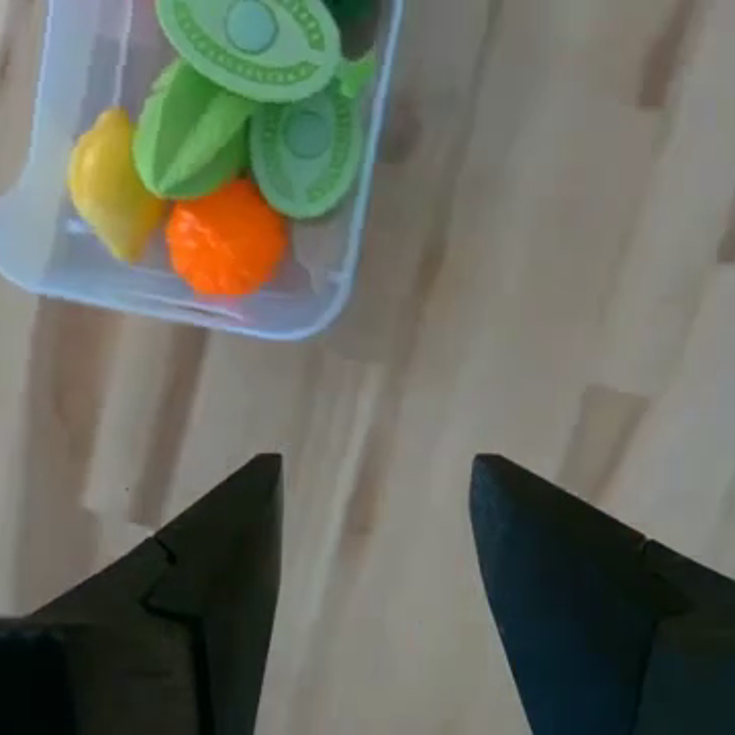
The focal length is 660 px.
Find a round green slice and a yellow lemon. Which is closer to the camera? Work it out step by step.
Round green slice: at (264, 47), depth ≈ 24.6 cm
Yellow lemon: at (123, 211), depth ≈ 27.2 cm
Compare the depths: 24.6 < 27.2
Answer: round green slice
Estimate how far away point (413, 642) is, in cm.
34.4
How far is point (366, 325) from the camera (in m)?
0.32
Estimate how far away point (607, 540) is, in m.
0.08
